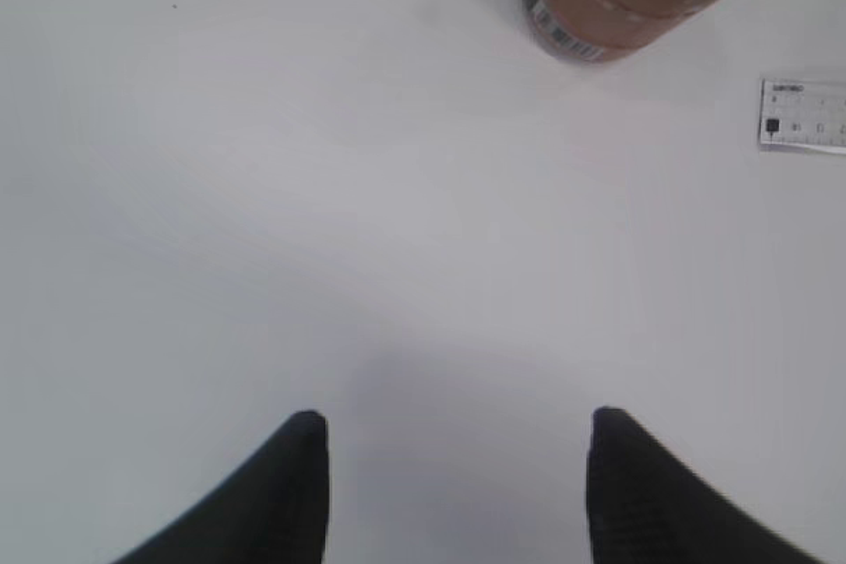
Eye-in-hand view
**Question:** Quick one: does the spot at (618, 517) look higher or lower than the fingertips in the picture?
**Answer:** lower

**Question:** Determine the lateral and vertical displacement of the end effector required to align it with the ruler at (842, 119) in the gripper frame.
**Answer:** 0.154 metres right / 0.033 metres up

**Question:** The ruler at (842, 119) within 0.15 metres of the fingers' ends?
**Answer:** no

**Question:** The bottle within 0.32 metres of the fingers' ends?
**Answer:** yes

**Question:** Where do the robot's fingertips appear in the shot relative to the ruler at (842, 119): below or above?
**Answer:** below

